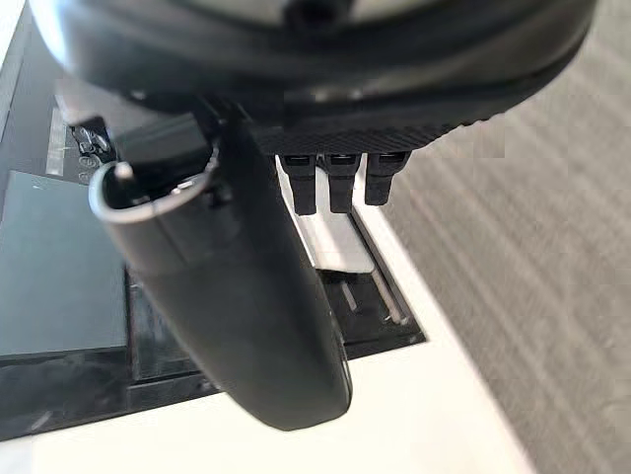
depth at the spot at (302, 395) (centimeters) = 7.2
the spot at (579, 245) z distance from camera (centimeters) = 51.2
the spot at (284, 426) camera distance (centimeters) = 7.8
